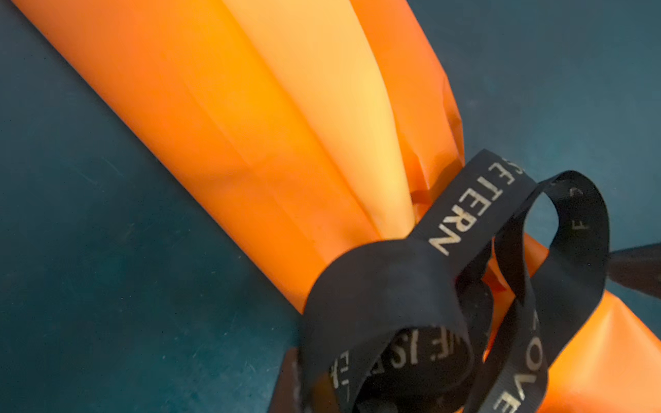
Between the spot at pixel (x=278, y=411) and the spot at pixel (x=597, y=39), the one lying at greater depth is the spot at pixel (x=597, y=39).
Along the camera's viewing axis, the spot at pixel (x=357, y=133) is 5.4 inches out.
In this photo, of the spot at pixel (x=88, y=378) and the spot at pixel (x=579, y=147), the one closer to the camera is the spot at pixel (x=88, y=378).
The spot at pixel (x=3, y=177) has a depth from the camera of 5.5 inches.
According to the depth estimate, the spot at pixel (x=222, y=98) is 5.0 inches from the camera.
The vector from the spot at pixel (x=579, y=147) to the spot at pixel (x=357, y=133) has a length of 7.8 inches.
